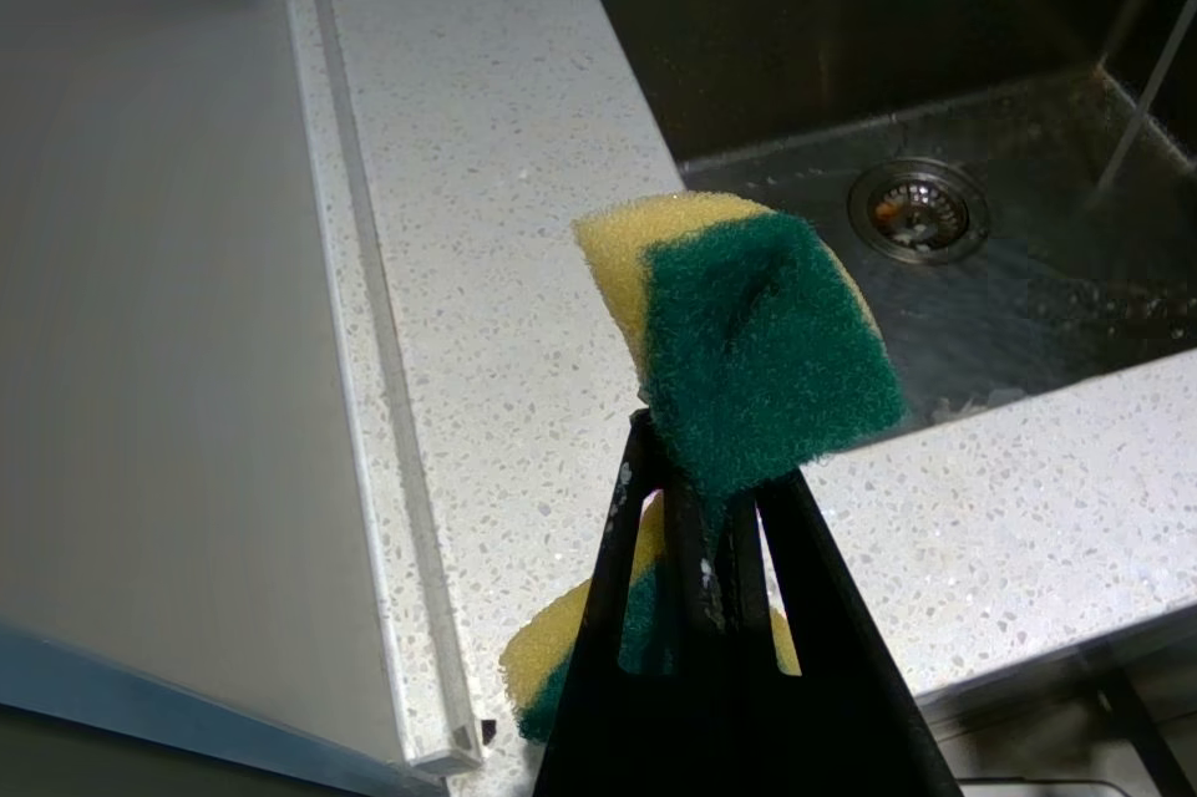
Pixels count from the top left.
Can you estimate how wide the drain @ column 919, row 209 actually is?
That'd be about 0.114 m.
